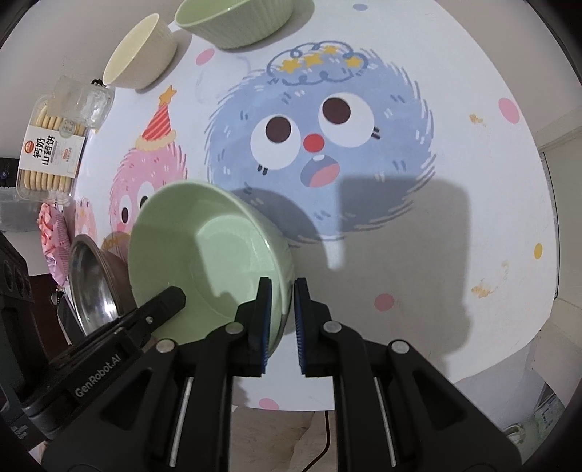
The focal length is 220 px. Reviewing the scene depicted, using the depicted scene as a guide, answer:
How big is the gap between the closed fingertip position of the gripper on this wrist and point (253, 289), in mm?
40

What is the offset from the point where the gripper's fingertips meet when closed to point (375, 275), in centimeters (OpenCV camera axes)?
(6.2, -0.4, 1.0)

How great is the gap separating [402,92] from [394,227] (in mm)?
102

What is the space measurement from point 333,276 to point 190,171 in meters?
0.15

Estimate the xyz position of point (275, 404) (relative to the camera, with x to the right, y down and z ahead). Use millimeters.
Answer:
(-6, 172, 167)

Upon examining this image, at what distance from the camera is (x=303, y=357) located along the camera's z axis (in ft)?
0.23

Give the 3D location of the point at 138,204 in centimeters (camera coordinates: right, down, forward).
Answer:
(-16.3, -2.7, 21.7)

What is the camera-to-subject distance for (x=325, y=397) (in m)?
0.15

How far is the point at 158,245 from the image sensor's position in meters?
0.15

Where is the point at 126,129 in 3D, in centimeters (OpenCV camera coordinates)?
(-21.4, -13.7, 23.2)

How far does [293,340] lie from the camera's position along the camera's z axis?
160 mm

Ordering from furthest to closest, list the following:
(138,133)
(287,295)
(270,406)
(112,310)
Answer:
(112,310), (138,133), (270,406), (287,295)

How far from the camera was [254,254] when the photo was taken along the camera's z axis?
15.7 cm

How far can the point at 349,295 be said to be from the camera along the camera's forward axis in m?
0.14

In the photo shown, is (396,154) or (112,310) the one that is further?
(112,310)

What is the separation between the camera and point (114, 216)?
238 mm

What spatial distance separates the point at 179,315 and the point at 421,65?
0.28 meters

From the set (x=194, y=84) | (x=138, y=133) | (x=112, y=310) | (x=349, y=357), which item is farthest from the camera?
(x=112, y=310)

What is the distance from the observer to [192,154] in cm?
18.7

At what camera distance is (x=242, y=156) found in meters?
0.17

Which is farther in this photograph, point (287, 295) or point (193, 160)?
point (193, 160)

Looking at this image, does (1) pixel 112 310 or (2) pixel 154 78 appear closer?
(2) pixel 154 78

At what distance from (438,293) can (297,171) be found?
13.4cm

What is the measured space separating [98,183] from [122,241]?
0.12m

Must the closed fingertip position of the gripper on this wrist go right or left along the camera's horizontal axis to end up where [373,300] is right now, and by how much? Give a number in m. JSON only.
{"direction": "right", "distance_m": 0.062}

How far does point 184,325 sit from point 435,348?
0.20 metres

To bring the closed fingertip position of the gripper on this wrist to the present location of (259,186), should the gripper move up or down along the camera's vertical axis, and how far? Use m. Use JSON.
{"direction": "up", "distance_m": 0.068}
